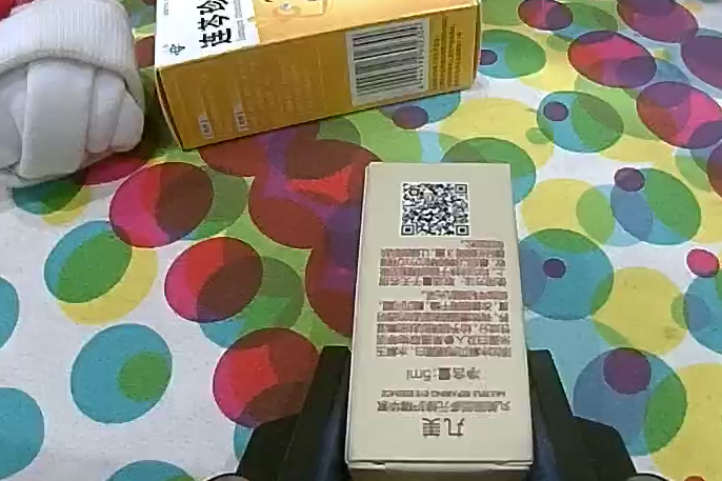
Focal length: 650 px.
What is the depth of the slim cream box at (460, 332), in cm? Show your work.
Physical span ~ 2.8 cm
Edge pixels: (353, 331), (524, 333)
Apparent span = sqrt((524 - 353)**2 + (333 - 331)**2) = 171 px
Distance from the camera = focal length * physical span / apparent span = 650 * 2.8 / 171 = 10.6 cm
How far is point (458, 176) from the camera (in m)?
0.124
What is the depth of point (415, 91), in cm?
17.6
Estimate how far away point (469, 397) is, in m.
0.098
